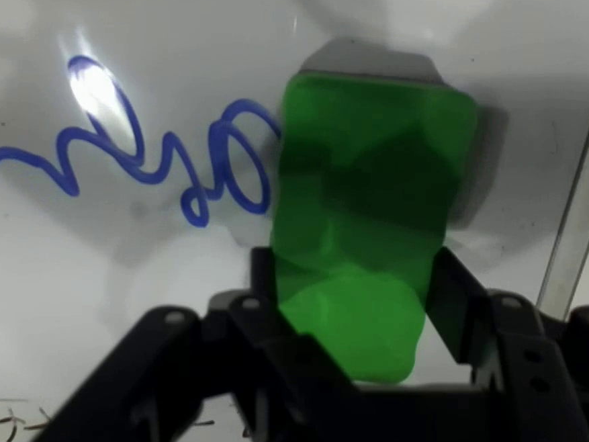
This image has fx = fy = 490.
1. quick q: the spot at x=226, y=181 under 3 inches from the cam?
No.
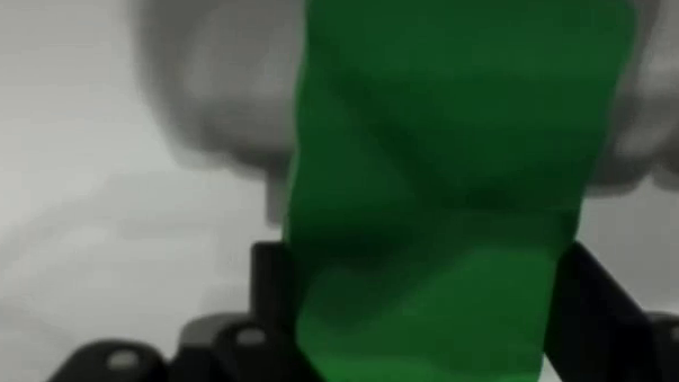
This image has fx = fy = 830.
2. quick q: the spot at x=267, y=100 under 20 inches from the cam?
Yes.
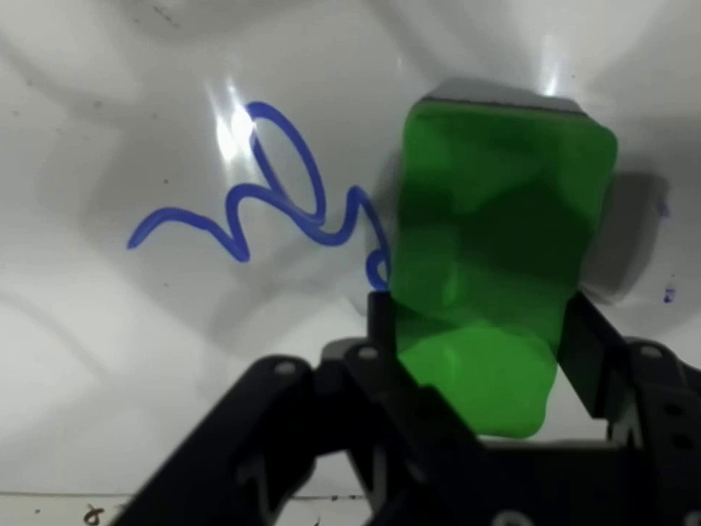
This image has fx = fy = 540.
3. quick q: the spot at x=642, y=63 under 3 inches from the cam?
No.
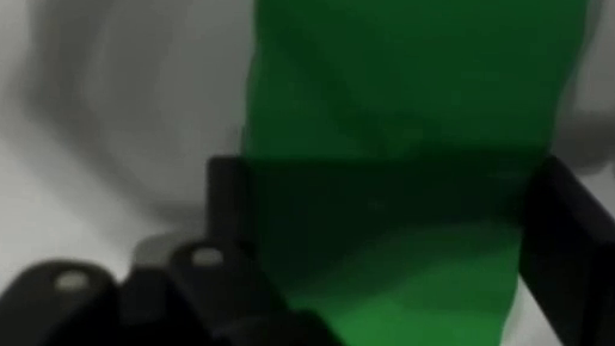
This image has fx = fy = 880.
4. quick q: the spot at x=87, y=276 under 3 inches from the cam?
No.
